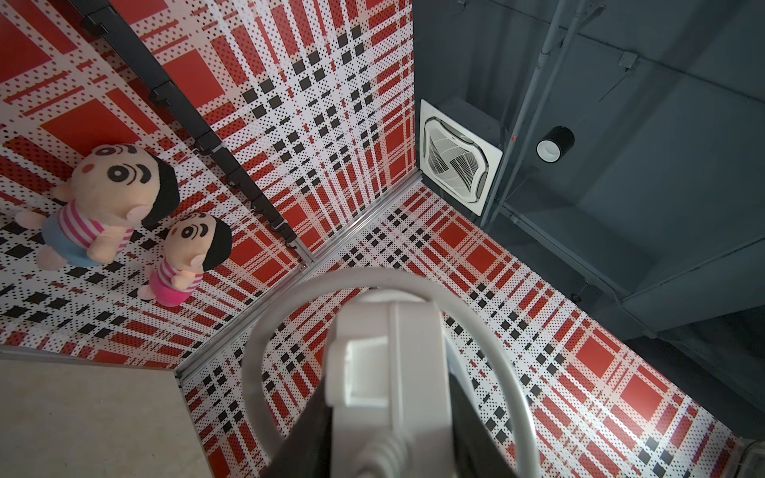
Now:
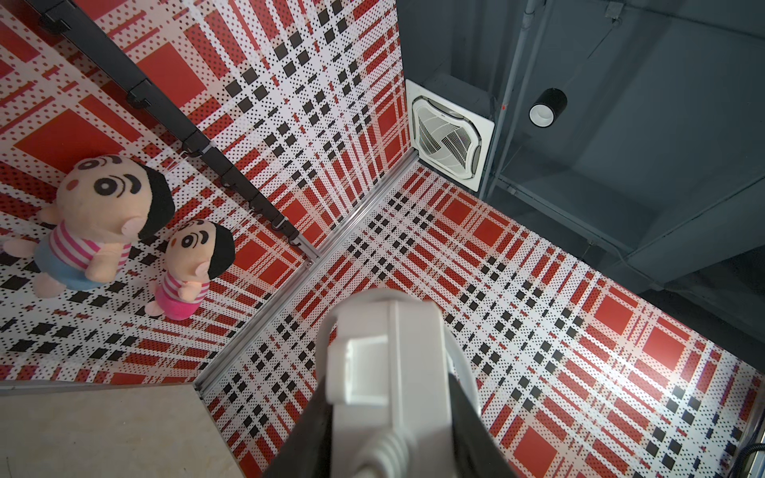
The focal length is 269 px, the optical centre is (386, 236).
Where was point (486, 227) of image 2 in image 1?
[480, 254]
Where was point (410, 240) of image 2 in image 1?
[404, 257]
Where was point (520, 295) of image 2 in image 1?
[505, 325]
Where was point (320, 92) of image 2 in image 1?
[332, 107]
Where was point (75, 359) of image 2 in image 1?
[63, 331]
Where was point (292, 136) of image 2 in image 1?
[300, 145]
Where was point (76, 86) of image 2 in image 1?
[105, 79]
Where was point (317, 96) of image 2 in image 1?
[329, 110]
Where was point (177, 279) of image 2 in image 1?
[172, 267]
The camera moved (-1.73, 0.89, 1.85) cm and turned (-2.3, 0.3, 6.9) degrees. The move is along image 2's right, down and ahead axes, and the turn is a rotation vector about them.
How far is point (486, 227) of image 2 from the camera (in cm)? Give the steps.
Match in image 1: (480, 254)
Lens distortion: small
Corrected for the turn = (480, 254) rotated by (2.3, -0.3, -6.9) degrees = (479, 232)
Parallax in x = 479 - 486 = -7 px, too small to triangulate
Depth by eye: about 83.7 cm
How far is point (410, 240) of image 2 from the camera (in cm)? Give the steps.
Match in image 1: (404, 257)
Lens distortion: small
Corrected for the turn = (404, 257) rotated by (2.3, -0.3, -6.9) degrees = (404, 244)
Parallax in x = 404 - 410 = -6 px, too small to triangulate
Depth by eye: about 86.4 cm
